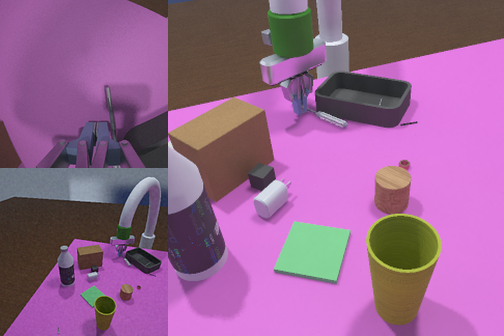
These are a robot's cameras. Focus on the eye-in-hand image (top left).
Can you tell if the surface at (120, 4) is more than 6 centimetres away from the camera?
A. Yes B. No
A. Yes

What's the camera depth reading for the surface at (92, 30)?
A. 4.0 centimetres B. 11.9 centimetres C. 6.9 centimetres D. 2.3 centimetres
B. 11.9 centimetres

The surface at (84, 24): less than 26 centimetres from camera?
A. Yes B. No
A. Yes

i need the depth for the surface at (70, 115)
A. 4.1 centimetres B. 13.7 centimetres C. 7.5 centimetres D. 2.3 centimetres
B. 13.7 centimetres

What's the camera depth reading for the surface at (106, 30)?
A. 11.7 centimetres B. 39.1 centimetres C. 21.4 centimetres
A. 11.7 centimetres

camera to the surface at (76, 36) distance pls
A. 7.7 centimetres B. 12.3 centimetres
B. 12.3 centimetres

what depth is the surface at (58, 35) at
A. 21.9 centimetres B. 66.3 centimetres C. 38.1 centimetres D. 12.6 centimetres
D. 12.6 centimetres

Based on this photo, what's the distance between the surface at (120, 4) and the surface at (70, 115)?
A. 6.2 centimetres B. 3.0 centimetres C. 1.5 centimetres D. 12.6 centimetres
D. 12.6 centimetres

